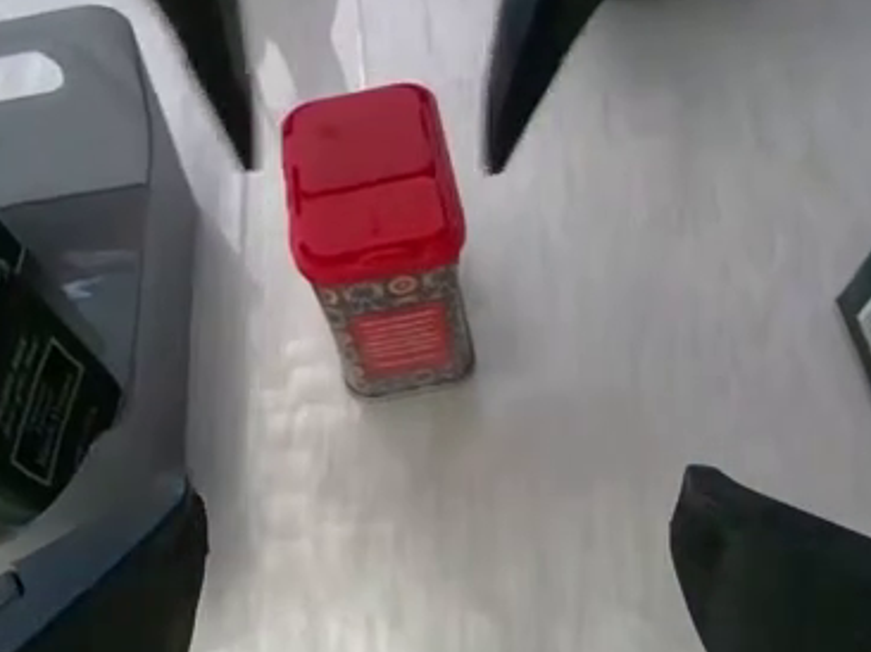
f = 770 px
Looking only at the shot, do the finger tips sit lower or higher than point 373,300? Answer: lower
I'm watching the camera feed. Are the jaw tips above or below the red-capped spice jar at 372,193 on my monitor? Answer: below
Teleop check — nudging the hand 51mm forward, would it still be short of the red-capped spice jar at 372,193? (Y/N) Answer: Y
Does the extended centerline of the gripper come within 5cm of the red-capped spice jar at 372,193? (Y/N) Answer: Y
